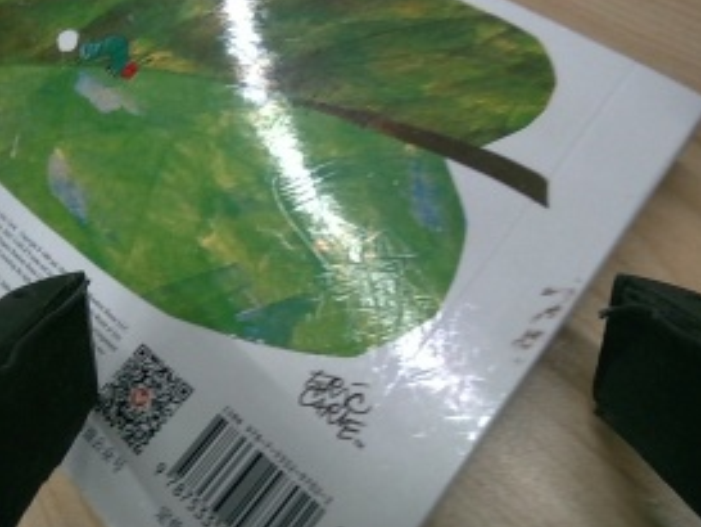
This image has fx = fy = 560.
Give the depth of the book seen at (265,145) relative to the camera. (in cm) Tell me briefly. Roughly 9.9 centimetres.
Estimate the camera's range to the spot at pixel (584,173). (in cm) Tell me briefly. The spot at pixel (584,173) sits about 10.9 centimetres away.
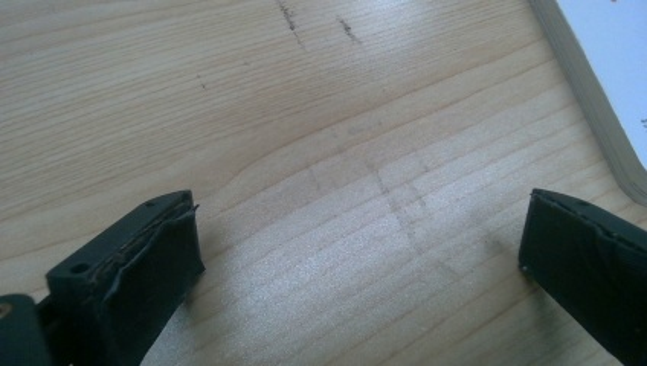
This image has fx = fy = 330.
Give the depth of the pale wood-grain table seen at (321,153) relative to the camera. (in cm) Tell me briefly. Roughly 11.5 centimetres.
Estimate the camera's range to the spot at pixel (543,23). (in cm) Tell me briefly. The spot at pixel (543,23) sits about 14.0 centimetres away.
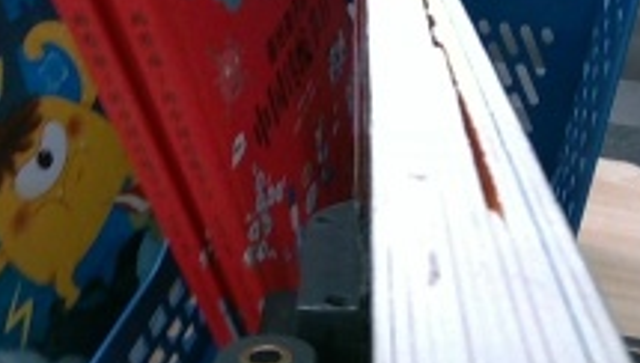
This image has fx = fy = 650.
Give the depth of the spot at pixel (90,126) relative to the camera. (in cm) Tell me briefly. Roughly 29.7 centimetres.
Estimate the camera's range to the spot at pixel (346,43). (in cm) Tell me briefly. The spot at pixel (346,43) sits about 33.9 centimetres away.
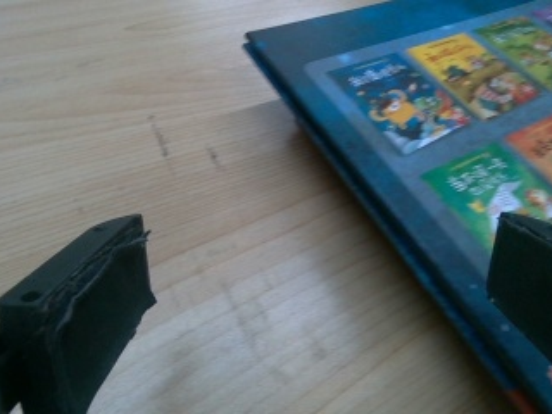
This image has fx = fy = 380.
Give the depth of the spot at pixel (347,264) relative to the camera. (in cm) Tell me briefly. Roughly 16.0 centimetres.
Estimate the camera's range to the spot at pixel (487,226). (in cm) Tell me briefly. The spot at pixel (487,226) sits about 12.4 centimetres away.
